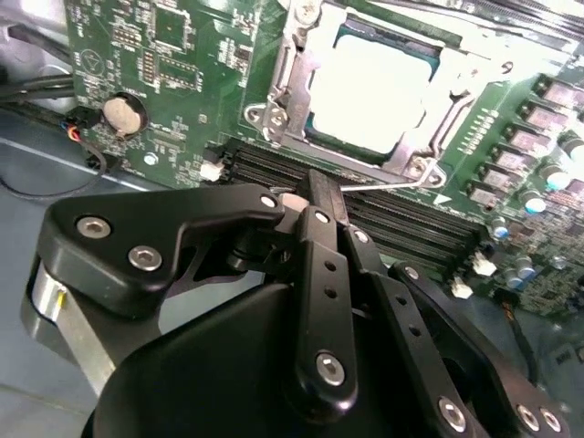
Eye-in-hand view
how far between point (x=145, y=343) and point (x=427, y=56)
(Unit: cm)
Straight line: 14.0 cm.
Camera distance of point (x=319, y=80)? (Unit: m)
0.155 m or so.
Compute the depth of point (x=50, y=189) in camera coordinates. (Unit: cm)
Roughly 19.6 cm.
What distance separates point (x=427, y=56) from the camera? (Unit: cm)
It's 14.1 cm away.
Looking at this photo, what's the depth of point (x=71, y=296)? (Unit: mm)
It's about 71 mm away.
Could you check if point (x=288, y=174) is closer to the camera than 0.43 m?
yes
